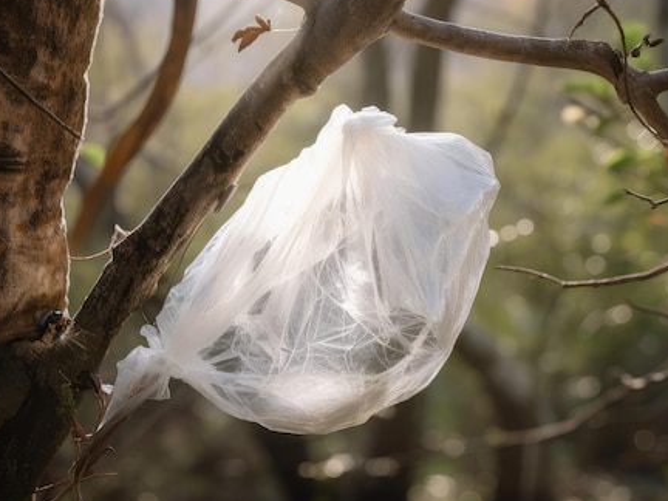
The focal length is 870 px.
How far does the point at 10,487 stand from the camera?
0.95 m

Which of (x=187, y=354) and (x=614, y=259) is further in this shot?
(x=614, y=259)

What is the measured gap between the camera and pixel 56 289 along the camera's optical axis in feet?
3.45

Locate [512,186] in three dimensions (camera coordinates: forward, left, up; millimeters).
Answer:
(4608, -949, 341)

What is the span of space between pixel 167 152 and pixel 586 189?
84.2 inches

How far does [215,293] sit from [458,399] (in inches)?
181

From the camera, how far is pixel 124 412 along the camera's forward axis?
37.2 inches

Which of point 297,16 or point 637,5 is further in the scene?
point 637,5

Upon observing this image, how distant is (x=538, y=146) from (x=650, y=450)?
2.20 meters

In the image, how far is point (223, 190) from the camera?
0.98 m

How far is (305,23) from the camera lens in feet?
2.92

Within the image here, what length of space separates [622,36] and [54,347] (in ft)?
2.22

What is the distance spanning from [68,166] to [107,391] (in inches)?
10.6

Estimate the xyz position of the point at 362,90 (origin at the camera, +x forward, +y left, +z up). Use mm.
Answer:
(4122, -136, 758)

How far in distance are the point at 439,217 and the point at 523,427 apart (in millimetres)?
2900

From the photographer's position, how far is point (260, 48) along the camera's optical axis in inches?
267

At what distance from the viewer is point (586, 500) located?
477cm

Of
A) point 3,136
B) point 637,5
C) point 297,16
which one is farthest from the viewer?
point 637,5

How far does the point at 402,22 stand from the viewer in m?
0.89

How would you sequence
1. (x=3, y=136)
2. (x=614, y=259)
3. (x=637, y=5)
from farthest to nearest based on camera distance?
(x=637, y=5), (x=614, y=259), (x=3, y=136)

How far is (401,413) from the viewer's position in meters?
4.14

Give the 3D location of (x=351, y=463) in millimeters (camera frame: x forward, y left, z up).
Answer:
(2257, -46, -544)
